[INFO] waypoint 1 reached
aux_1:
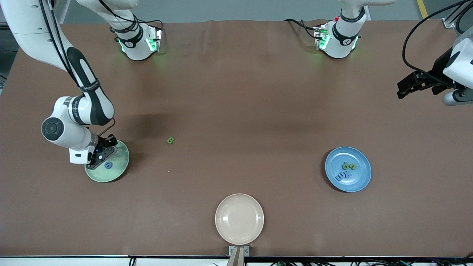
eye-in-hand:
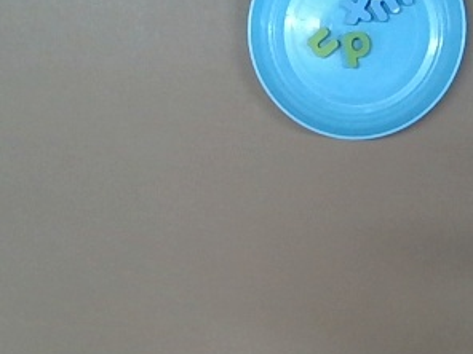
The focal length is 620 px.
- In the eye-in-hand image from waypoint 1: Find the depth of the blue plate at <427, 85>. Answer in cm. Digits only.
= 56
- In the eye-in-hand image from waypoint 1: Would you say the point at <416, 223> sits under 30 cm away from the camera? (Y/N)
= N
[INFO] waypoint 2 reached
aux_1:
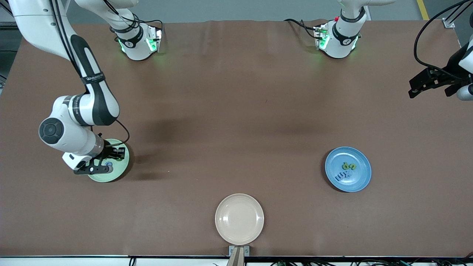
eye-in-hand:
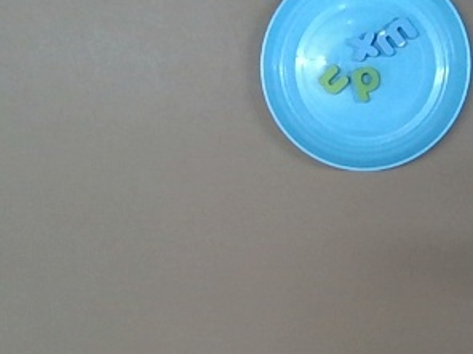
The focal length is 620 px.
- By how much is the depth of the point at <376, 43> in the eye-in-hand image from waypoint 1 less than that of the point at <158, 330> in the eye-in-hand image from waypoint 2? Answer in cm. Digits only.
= 10
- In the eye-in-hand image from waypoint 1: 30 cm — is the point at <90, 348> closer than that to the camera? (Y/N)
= N
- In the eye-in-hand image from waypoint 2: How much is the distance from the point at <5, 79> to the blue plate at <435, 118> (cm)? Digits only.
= 44
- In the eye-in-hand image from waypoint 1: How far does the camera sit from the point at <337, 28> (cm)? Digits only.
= 58
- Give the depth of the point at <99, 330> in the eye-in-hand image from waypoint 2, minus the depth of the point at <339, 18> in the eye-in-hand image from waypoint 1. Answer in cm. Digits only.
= 11
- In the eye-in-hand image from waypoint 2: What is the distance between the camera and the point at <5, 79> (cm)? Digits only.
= 67
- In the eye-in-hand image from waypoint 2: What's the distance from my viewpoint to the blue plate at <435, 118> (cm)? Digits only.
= 58
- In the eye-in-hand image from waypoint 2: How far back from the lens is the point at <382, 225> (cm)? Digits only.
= 62
